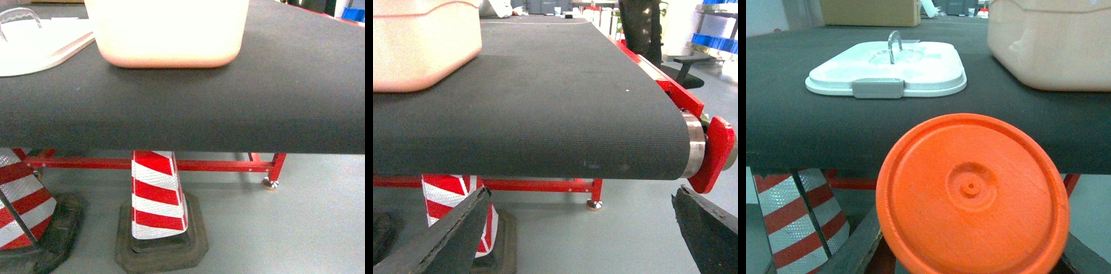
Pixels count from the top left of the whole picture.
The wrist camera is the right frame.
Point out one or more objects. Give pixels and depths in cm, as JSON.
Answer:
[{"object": "orange disc", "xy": [974, 194], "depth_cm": 6.3}]

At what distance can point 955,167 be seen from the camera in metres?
0.065

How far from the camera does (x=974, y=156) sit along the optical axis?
65 millimetres

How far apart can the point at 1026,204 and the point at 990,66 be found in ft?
1.384

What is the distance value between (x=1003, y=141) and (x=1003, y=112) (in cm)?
22.3

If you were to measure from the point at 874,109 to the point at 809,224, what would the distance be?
1.780ft

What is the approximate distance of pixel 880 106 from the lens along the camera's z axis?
0.924 ft

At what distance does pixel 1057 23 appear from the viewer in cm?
25.1

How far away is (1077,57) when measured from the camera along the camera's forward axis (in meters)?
0.269

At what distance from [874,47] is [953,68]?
0.221 meters

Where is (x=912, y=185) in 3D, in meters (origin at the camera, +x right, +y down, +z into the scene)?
(-0.005, 0.012, 0.064)

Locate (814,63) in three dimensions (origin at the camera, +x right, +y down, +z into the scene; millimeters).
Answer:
(-233, -156, 453)

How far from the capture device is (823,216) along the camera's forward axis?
69.3 centimetres

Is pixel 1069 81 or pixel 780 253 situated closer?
pixel 1069 81

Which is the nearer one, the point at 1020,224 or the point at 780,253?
the point at 1020,224

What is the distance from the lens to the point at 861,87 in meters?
0.288

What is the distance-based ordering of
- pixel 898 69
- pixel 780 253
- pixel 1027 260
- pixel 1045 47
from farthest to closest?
pixel 780 253 → pixel 898 69 → pixel 1045 47 → pixel 1027 260

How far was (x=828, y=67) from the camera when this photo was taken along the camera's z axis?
0.353m
